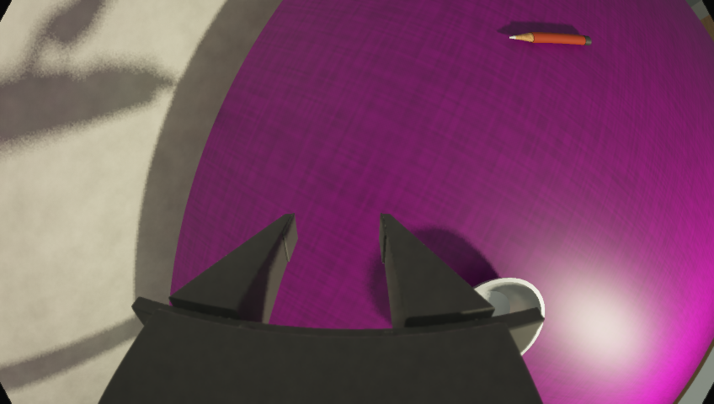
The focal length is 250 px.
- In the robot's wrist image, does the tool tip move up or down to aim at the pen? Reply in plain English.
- Shift up, then it points at the pen.
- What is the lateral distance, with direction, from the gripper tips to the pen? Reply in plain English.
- That's 18.9 centimeters right.
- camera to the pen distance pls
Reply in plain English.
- The camera is 13.9 centimeters from the pen.
